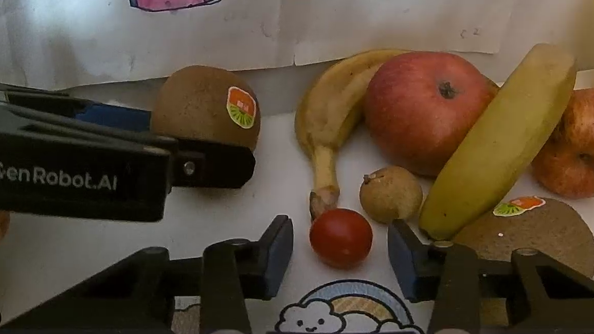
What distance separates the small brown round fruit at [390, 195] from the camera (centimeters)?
17.0 centimeters
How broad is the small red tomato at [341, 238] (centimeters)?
2.5 centimeters
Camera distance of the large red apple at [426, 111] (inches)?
7.1 inches
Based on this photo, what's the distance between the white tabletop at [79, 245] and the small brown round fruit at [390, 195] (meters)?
0.151 meters
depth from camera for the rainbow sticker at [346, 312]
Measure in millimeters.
142 millimeters
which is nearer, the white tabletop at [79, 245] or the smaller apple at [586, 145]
the white tabletop
